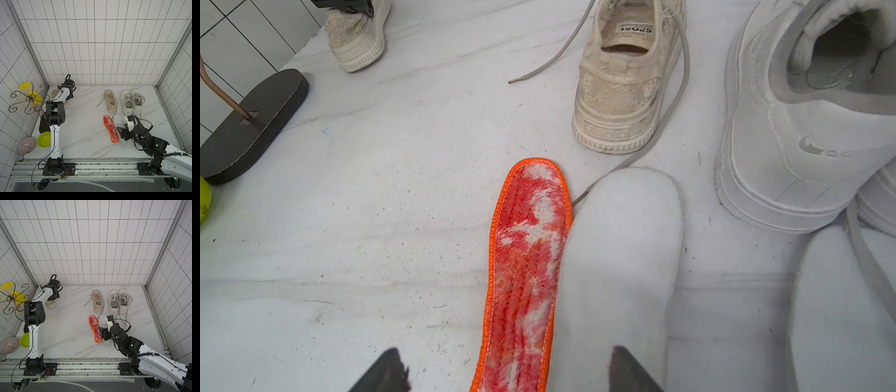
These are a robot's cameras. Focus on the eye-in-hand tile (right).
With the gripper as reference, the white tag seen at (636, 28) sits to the right.
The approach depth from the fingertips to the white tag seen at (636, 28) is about 27.5 cm.
